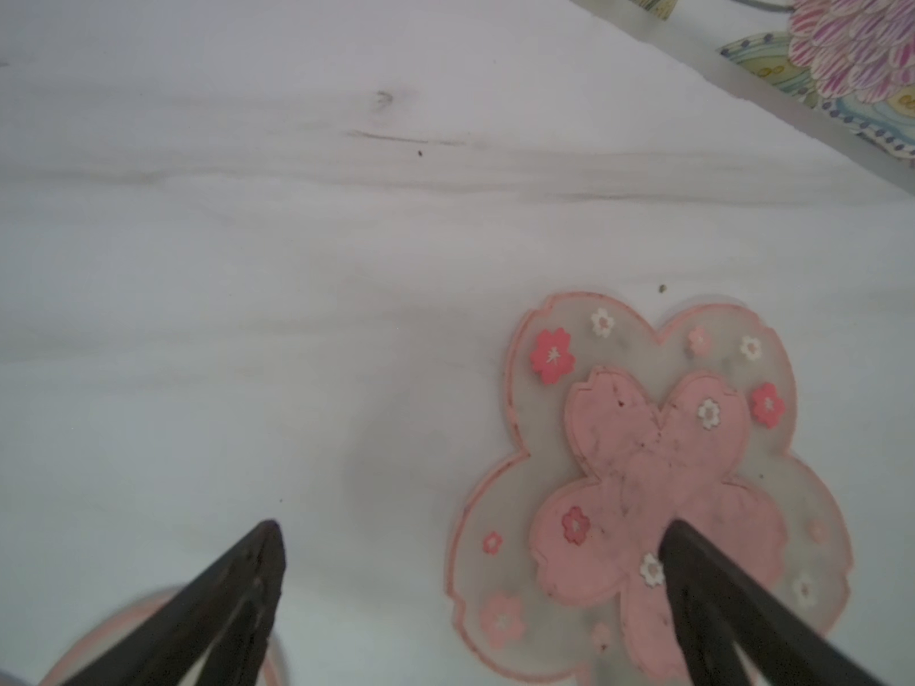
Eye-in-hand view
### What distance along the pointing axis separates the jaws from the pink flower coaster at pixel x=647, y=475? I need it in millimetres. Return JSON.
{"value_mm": 38}

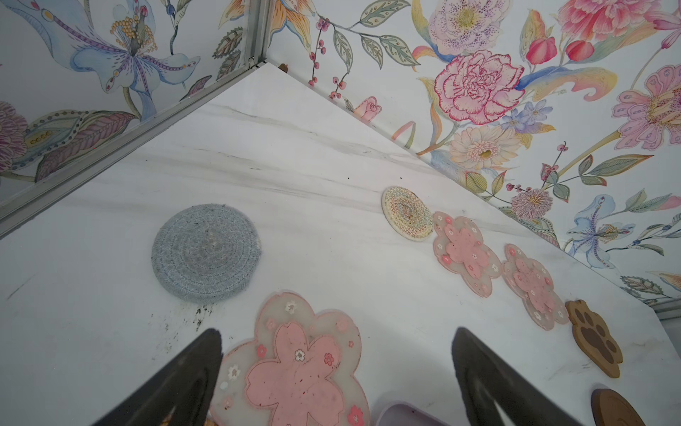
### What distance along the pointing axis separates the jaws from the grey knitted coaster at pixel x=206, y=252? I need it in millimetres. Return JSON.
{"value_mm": 154}

